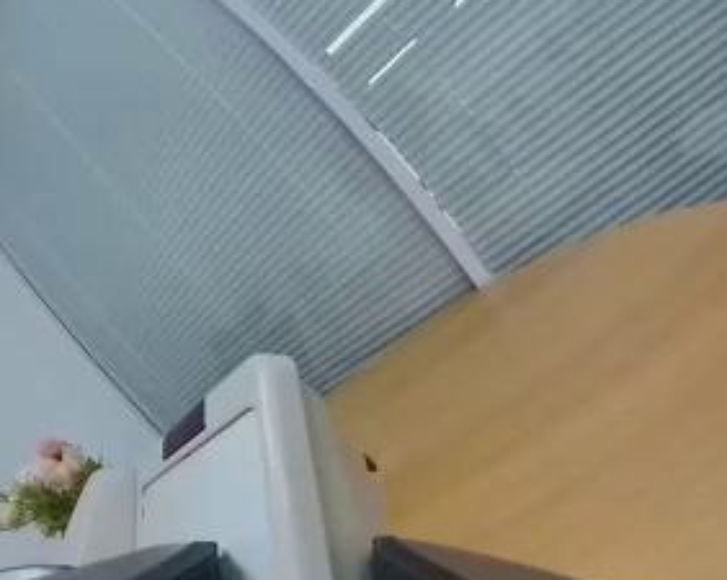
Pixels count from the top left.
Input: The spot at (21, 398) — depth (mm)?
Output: Around 984 mm
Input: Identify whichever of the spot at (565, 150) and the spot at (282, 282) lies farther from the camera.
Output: The spot at (282, 282)
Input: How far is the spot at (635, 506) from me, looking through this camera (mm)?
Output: Around 202 mm
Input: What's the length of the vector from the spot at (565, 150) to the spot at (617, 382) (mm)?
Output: Around 528 mm
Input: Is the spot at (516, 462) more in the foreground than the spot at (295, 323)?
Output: Yes
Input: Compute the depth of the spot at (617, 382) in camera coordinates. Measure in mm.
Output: Around 311 mm
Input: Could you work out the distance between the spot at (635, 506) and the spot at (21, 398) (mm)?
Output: Around 1562 mm
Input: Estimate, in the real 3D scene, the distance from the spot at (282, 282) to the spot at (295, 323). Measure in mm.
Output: Around 105 mm
